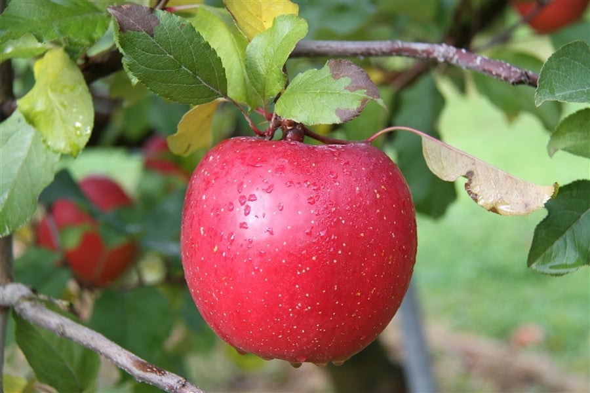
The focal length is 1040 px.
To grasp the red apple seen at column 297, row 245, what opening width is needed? About 3in across.
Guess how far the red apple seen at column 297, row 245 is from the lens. Roughly 13in.
